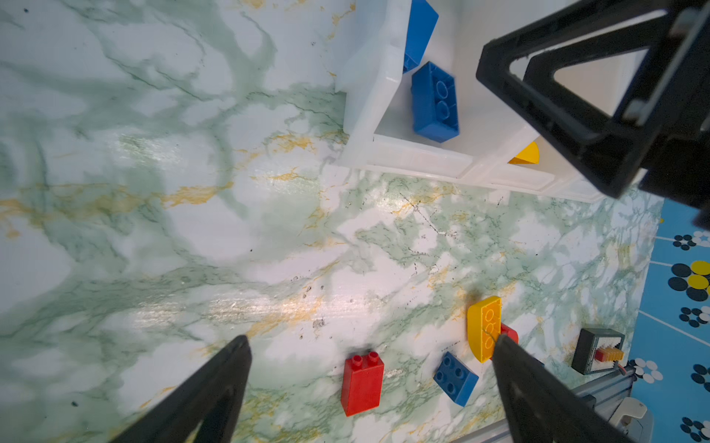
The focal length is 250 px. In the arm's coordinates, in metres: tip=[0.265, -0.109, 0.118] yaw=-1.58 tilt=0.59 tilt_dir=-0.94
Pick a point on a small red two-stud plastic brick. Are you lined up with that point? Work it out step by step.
Small red two-stud plastic brick: at (363, 375)
Spot straight below the gripper: (300, 259)
Error right in the image ≈ 0.046 m
Error up in the image ≈ -0.101 m
Image right, in the arm's axes = (cos(yaw), sin(yaw)) = (cos(-1.58), sin(-1.58)) = (-0.009, -1.000)
Image up, in the arm's axes = (-sin(yaw), cos(yaw)) = (1.000, -0.009)
Move = error right * image right + error up * image up = 0.046 * (-0.009, -1.000) + (-0.101) * (1.000, -0.009) = (-0.101, -0.045) m
New position = tip + move = (0.265, -0.109) + (-0.101, -0.045) = (0.164, -0.154) m
Distance to move = sqrt((-0.101)^2 + (-0.045)^2) = 0.111 m
Lined up (within 0.02 m)? 0.111 >= 0.02, so no
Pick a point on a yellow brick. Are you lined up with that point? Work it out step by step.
Yellow brick: at (484, 312)
Spot straight below the gripper: (300, 259)
Error right in the image ≈ 0.187 m
Error up in the image ≈ -0.081 m
Image right, in the arm's axes = (cos(yaw), sin(yaw)) = (cos(-1.58), sin(-1.58)) = (-0.009, -1.000)
Image up, in the arm's axes = (-sin(yaw), cos(yaw)) = (1.000, -0.009)
Move = error right * image right + error up * image up = 0.187 * (-0.009, -1.000) + (-0.081) * (1.000, -0.009) = (-0.083, -0.186) m
New position = tip + move = (0.265, -0.109) + (-0.083, -0.186) = (0.182, -0.295) m
Distance to move = sqrt((-0.083)^2 + (-0.186)^2) = 0.204 m
Lined up (within 0.02 m)? 0.204 >= 0.02, so no
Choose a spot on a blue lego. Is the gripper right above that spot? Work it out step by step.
Blue lego: at (455, 379)
Spot straight below the gripper: (300, 259)
Error right in the image ≈ 0.147 m
Error up in the image ≈ -0.140 m
Image right, in the arm's axes = (cos(yaw), sin(yaw)) = (cos(-1.58), sin(-1.58)) = (-0.009, -1.000)
Image up, in the arm's axes = (-sin(yaw), cos(yaw)) = (1.000, -0.009)
Move = error right * image right + error up * image up = 0.147 * (-0.009, -1.000) + (-0.140) * (1.000, -0.009) = (-0.141, -0.146) m
New position = tip + move = (0.265, -0.109) + (-0.141, -0.146) = (0.124, -0.255) m
Distance to move = sqrt((-0.141)^2 + (-0.146)^2) = 0.203 m
Lined up (within 0.02 m)? 0.203 >= 0.02, so no
